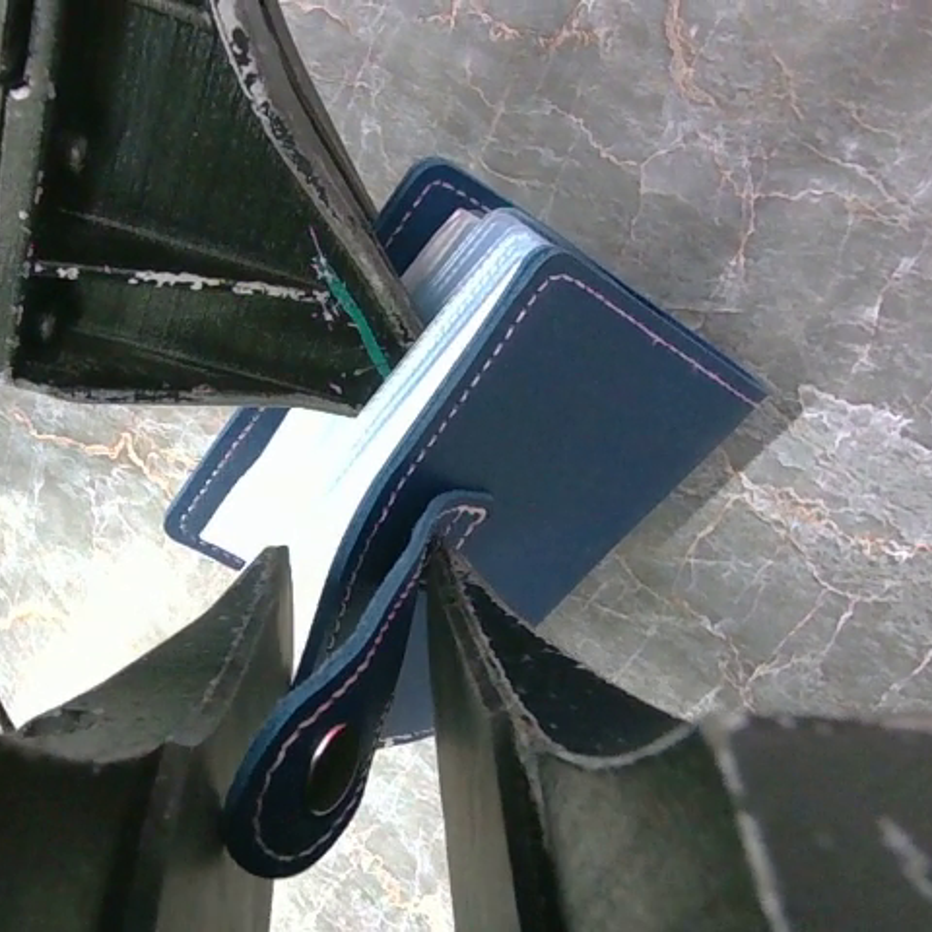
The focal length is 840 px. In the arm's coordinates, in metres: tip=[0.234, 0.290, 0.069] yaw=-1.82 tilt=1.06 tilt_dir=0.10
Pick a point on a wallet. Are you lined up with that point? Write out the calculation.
Wallet: pixel (587, 399)
Where the gripper would land if lowered vertically: (359, 562)
Offset right in the picture ≈ 0.037 m
Offset up in the picture ≈ 0.029 m
Picture right, in the arm's axes = (cos(yaw), sin(yaw)) = (cos(-1.82), sin(-1.82)) = (-0.247, -0.969)
Picture up, in the arm's axes = (-sin(yaw), cos(yaw)) = (0.969, -0.247)
Move = offset right × picture right + offset up × picture up = 0.037 × (-0.247, -0.969) + 0.029 × (0.969, -0.247) = (0.019, -0.043) m
Goal = tip + move = (0.234, 0.290) + (0.019, -0.043) = (0.253, 0.247) m
Distance to move = √(0.019² + (-0.043)²) = 0.047 m
Lined up (within 0.02 m)? 0.047 ≥ 0.02, so no
